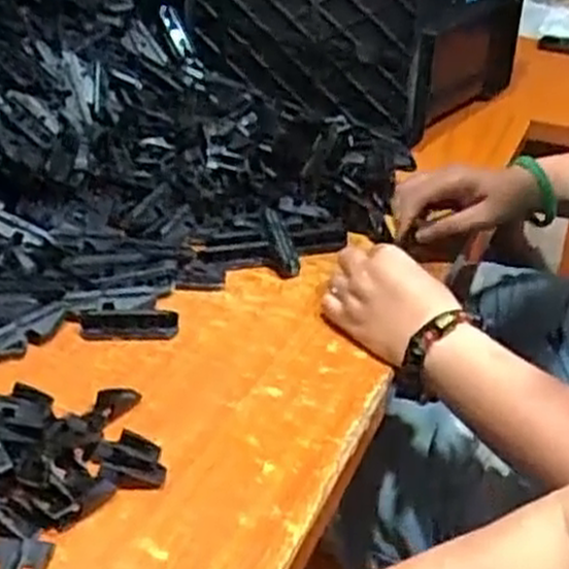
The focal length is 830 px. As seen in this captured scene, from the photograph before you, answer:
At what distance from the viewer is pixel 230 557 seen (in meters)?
0.48

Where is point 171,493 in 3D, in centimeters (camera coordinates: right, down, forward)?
(-6.8, 12.6, 51.8)

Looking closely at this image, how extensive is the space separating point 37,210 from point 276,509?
1.311 ft

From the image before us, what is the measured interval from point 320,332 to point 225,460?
162mm

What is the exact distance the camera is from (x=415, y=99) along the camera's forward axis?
40.95 inches

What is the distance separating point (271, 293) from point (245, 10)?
524 mm

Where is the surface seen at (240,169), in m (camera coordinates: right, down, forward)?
(-0.045, -0.118, 0.850)

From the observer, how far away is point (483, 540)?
0.34 m

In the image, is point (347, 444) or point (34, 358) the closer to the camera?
point (347, 444)

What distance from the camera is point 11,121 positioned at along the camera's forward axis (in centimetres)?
84.2

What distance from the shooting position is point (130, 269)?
702 mm

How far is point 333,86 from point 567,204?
36.2cm

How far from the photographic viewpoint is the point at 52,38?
0.96 meters

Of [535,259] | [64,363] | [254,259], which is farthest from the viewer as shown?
[535,259]

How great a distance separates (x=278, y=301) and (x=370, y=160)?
313 mm

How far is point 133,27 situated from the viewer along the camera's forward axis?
40.27 inches

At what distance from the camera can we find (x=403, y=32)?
1.01m

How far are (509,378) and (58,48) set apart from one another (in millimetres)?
659

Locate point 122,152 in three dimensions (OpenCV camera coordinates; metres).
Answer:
(-0.171, -0.140, 0.881)

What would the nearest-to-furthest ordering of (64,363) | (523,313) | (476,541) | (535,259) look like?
(476,541), (64,363), (523,313), (535,259)

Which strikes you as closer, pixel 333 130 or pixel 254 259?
pixel 254 259

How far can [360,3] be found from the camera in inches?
38.50
